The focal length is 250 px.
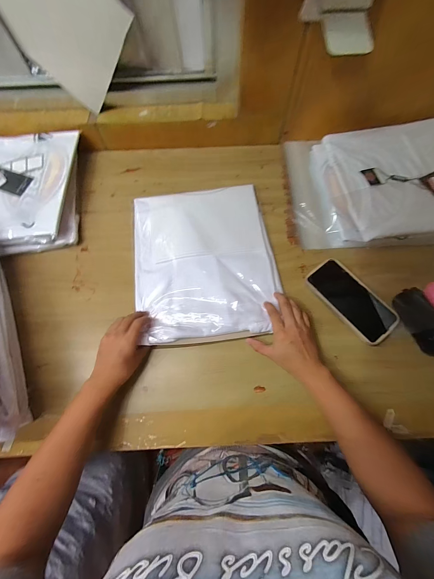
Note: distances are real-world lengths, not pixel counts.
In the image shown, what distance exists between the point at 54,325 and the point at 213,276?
291 mm

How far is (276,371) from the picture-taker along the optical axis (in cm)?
41.1

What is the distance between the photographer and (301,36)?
0.416 m

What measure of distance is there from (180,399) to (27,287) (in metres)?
0.349

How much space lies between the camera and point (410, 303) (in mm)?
440

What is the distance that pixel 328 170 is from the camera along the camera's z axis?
536 mm

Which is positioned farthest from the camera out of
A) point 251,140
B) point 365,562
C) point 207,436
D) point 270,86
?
point 251,140

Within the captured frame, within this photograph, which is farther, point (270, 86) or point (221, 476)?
point (270, 86)

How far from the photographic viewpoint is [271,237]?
51.1 cm

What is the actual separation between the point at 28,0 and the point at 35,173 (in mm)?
264

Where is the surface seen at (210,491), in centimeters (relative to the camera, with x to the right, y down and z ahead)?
(-0.7, 20.6, 26.0)

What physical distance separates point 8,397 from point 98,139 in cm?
53.8

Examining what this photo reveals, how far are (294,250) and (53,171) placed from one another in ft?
1.670

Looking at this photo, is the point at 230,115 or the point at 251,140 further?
the point at 251,140

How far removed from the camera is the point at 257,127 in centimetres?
56.3

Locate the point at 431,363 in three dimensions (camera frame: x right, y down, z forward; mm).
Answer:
(348, 121, 412)

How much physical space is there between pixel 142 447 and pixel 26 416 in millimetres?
181

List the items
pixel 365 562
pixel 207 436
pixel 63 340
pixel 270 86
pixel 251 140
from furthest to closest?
pixel 251 140 > pixel 270 86 > pixel 63 340 > pixel 207 436 > pixel 365 562

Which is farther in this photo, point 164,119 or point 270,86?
point 164,119

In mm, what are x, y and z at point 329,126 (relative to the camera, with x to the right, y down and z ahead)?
(255, -370, 576)

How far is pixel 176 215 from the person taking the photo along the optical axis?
0.499 meters

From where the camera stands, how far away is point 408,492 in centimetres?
28.0

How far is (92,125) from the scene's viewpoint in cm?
55.3
